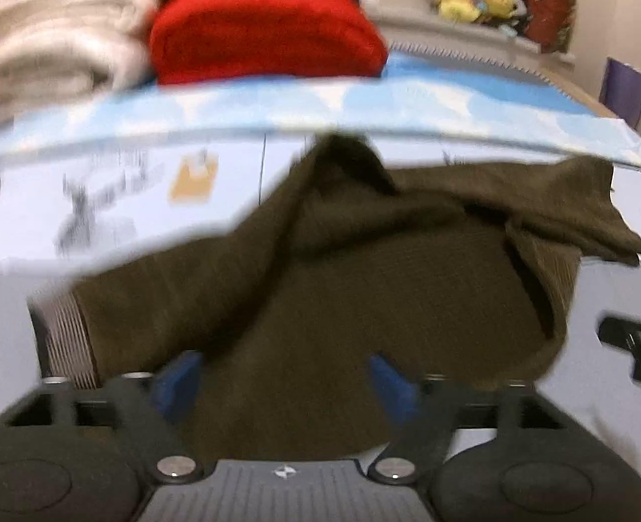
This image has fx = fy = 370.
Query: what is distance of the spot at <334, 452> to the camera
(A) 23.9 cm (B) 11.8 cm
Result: (A) 23.9 cm
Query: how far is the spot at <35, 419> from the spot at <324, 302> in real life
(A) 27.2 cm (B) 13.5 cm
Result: (A) 27.2 cm
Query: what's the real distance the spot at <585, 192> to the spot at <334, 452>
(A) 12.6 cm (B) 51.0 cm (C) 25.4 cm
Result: (B) 51.0 cm
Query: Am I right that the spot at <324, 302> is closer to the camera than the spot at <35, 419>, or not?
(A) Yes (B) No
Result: (B) No
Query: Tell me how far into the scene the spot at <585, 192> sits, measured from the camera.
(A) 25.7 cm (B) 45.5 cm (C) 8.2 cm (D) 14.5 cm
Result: (B) 45.5 cm
